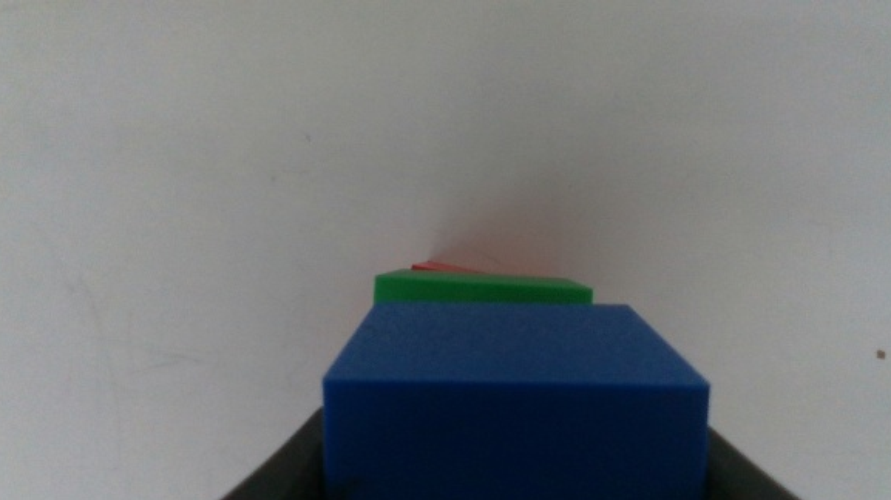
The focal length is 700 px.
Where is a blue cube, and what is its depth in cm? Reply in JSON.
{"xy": [510, 417], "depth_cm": 10.0}
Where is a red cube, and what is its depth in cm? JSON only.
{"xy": [447, 267], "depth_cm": 24.3}
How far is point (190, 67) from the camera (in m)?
0.247
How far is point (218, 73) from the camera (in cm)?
24.8
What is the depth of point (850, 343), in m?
0.255
